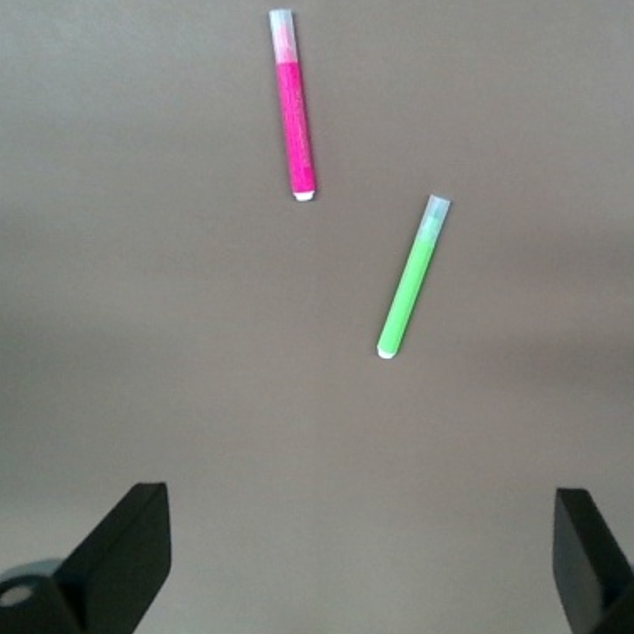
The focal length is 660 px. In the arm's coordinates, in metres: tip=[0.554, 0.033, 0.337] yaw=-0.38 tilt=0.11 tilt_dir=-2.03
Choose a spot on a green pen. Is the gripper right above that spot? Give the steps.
Green pen: pixel (431, 222)
Spot straight below the gripper: (396, 245)
Gap right in the picture ≈ 0.027 m
Gap up in the picture ≈ 0.018 m
Picture right, in the arm's axes = (cos(yaw), sin(yaw)) = (cos(-0.38), sin(-0.38)) = (0.929, -0.371)
Picture up, in the arm's axes = (-sin(yaw), cos(yaw)) = (0.371, 0.929)
Move = gap right * picture right + gap up * picture up = 0.027 * (0.929, -0.371) + 0.018 * (0.371, 0.929) = (0.032, 0.007) m
Target = tip + move = (0.554, 0.033) + (0.032, 0.007) = (0.586, 0.040) m
Length of the move = sqrt(0.032^2 + 0.007^2) = 0.033 m
Lined up (within 0.02 m)? 0.033 >= 0.02, so no
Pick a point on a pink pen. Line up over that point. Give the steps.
Pink pen: pixel (289, 73)
Spot straight below the gripper: (396, 245)
Gap right in the picture ≈ -0.072 m
Gap up in the picture ≈ 0.125 m
Picture right, in the arm's axes = (cos(yaw), sin(yaw)) = (cos(-0.38), sin(-0.38)) = (0.929, -0.371)
Picture up, in the arm's axes = (-sin(yaw), cos(yaw)) = (0.371, 0.929)
Move = gap right * picture right + gap up * picture up = -0.072 * (0.929, -0.371) + 0.125 * (0.371, 0.929) = (-0.021, 0.143) m
Target = tip + move = (0.554, 0.033) + (-0.021, 0.143) = (0.533, 0.176) m
Length of the move = sqrt((-0.021)^2 + 0.143^2) = 0.145 m
Lined up to begin with (within 0.02 m)? 0.145 >= 0.02, so no
